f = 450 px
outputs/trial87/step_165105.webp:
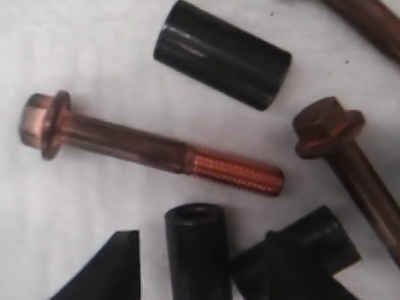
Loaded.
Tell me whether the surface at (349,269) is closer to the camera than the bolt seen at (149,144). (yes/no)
no
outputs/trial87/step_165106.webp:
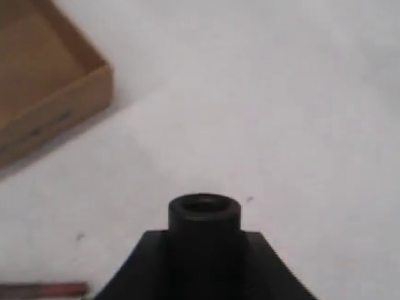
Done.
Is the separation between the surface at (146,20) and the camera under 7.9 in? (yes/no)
no
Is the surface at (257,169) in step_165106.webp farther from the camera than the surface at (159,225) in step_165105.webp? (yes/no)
yes
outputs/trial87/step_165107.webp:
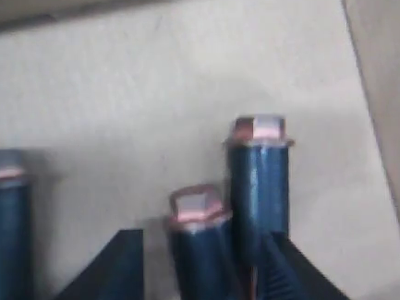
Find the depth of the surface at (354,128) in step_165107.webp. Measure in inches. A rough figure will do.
7 in
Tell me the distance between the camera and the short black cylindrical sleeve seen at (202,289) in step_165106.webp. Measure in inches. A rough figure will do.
4 in
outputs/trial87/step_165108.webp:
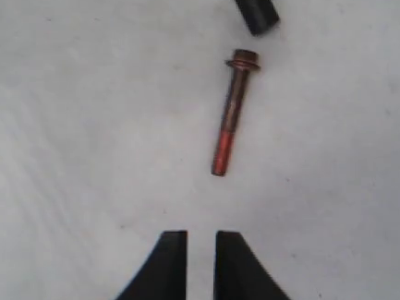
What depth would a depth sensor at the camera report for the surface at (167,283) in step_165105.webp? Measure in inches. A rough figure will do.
6 in
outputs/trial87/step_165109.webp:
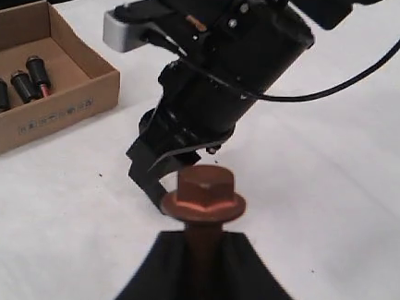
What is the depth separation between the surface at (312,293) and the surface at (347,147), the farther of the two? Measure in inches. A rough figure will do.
5 in
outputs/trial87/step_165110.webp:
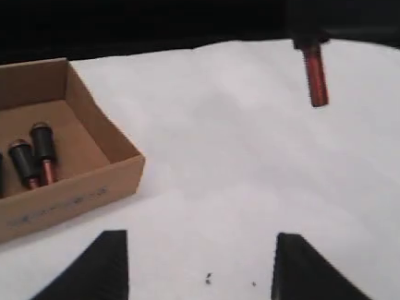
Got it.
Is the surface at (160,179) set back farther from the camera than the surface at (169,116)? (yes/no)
no
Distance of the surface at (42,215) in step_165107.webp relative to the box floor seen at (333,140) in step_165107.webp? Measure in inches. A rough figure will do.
4 in
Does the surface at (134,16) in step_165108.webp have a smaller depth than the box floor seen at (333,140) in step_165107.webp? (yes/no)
no
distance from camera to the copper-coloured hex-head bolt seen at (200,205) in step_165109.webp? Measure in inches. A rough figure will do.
4 in
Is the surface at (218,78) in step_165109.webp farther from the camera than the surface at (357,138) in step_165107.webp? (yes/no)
yes
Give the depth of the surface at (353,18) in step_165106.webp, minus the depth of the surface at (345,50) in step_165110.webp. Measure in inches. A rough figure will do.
-9 in
